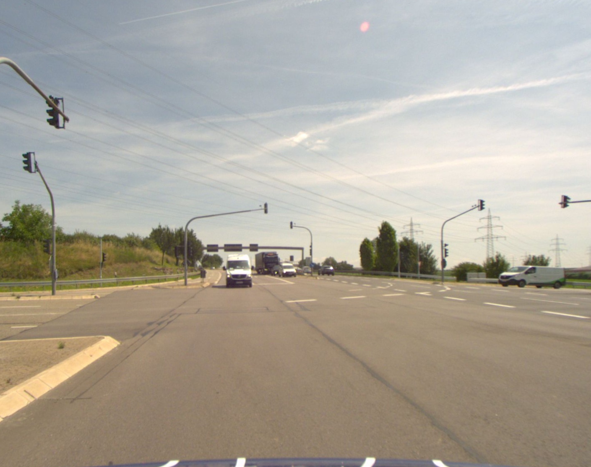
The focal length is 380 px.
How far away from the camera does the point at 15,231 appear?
125 feet

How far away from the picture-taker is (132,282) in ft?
123

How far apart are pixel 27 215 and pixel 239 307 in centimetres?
3480

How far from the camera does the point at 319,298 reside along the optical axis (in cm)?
1891

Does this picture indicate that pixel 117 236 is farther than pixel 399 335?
Yes

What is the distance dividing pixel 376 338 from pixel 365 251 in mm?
68870

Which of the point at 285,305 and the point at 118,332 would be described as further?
the point at 285,305

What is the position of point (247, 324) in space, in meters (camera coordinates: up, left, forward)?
(-2.57, 1.41, 10.44)

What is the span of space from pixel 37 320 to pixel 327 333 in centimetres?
973

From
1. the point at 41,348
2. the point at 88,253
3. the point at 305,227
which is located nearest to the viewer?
the point at 41,348

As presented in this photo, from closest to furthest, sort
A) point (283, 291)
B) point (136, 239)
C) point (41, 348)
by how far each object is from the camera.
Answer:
point (41, 348) → point (283, 291) → point (136, 239)

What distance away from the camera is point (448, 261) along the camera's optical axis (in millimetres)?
36909

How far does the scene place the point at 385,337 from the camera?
872cm

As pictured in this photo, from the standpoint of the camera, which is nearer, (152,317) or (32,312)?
(152,317)

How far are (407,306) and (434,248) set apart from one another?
1781 inches

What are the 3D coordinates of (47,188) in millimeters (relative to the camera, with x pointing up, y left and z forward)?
(2254, 12268, 17471)

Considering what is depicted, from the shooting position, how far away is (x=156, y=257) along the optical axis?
51550 mm

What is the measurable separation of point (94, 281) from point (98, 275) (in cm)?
454

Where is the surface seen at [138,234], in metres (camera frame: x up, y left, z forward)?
(-0.13, 22.26, 50.86)

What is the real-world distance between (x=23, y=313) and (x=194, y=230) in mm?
51726

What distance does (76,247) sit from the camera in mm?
38463

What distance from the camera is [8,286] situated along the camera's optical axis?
2640cm

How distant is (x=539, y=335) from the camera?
9.46 meters
